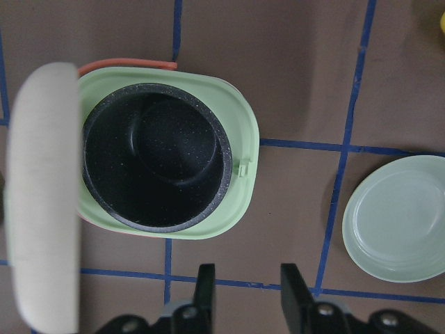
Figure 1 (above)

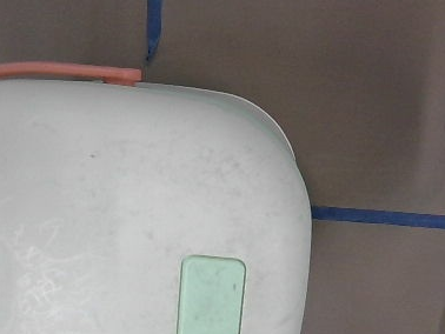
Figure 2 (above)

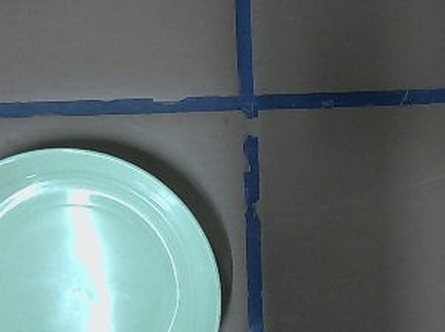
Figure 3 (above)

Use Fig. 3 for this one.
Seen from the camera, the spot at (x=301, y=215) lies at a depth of 47.0cm.
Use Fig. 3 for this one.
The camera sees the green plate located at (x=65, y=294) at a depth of 47.8cm.
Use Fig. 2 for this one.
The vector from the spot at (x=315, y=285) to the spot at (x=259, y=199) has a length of 21.4cm.
